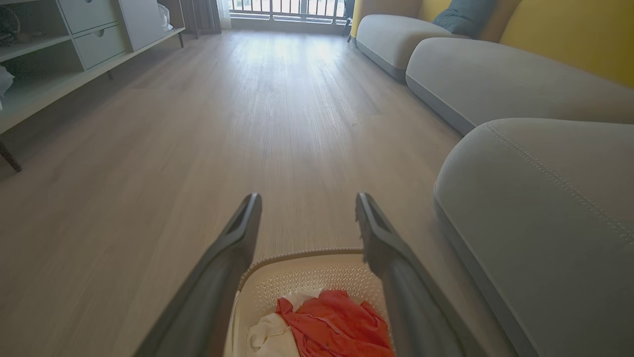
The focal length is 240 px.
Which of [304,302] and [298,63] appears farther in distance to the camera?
[298,63]

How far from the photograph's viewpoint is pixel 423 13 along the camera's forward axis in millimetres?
2147

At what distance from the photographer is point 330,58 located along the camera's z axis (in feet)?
6.89

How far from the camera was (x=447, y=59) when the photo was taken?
1.16 meters

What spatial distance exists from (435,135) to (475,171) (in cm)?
71.1

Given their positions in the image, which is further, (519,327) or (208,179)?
(208,179)

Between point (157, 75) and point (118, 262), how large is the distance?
138.8cm

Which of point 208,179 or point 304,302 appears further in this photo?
point 208,179

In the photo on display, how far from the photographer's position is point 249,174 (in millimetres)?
837

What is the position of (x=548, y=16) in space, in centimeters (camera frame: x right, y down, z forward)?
(116.0, -77.2, 112.9)

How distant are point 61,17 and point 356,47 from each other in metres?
2.25

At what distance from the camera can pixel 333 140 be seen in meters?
1.04

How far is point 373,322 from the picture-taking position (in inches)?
17.83

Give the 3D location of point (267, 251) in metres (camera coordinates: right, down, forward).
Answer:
(-0.119, 0.198, 0.606)

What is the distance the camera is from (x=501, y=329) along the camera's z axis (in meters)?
0.50

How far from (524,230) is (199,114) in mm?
1221

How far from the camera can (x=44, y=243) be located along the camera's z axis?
578mm
